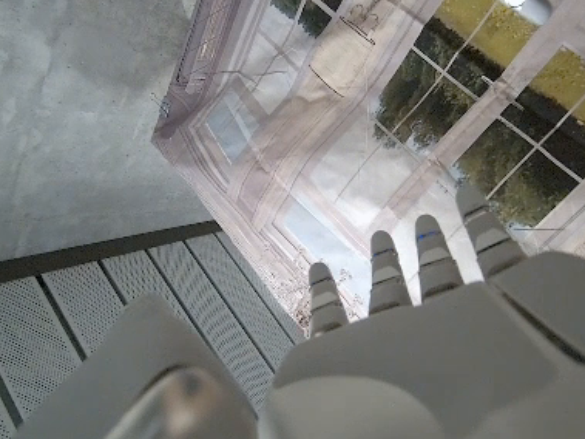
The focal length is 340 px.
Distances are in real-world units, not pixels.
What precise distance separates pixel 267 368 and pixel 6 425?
33.70 inches

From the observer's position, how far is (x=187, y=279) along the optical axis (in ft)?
5.384

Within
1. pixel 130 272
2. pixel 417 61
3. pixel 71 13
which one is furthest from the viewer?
pixel 130 272

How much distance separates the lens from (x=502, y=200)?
1.573 ft

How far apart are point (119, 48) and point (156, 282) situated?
2.844 ft

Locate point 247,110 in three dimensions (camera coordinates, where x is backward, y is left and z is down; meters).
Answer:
(-0.832, 0.099, -0.235)

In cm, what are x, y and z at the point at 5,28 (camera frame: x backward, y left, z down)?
(-82.8, 60.0, -37.2)

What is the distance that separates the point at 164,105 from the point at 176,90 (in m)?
0.065

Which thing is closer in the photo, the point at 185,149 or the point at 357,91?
the point at 357,91

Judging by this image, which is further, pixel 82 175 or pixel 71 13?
pixel 82 175

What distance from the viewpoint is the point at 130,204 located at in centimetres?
145.8

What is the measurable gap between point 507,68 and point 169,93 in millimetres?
869

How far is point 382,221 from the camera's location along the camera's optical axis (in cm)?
58.8

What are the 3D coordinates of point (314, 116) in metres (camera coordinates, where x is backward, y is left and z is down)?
(-0.708, -0.049, -0.194)

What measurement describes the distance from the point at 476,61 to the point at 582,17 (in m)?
0.146

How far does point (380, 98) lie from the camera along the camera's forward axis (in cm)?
62.5

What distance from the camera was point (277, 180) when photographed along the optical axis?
74.2 cm

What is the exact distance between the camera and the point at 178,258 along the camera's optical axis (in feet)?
5.534

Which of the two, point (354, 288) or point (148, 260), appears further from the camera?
point (148, 260)

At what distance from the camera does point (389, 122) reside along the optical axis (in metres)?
0.601

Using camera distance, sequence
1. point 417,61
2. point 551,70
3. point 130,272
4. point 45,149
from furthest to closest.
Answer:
point 130,272 → point 45,149 → point 417,61 → point 551,70

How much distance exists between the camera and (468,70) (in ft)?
1.752

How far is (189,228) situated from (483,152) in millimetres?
1565
